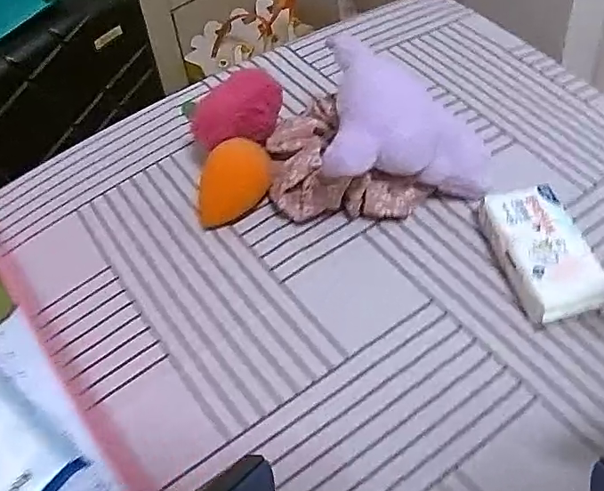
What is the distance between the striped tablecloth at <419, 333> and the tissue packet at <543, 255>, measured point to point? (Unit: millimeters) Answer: 76 millimeters
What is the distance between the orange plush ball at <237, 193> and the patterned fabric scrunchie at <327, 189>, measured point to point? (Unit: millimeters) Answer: 52 millimeters
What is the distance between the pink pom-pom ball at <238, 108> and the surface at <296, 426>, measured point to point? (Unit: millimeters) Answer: 185 millimeters
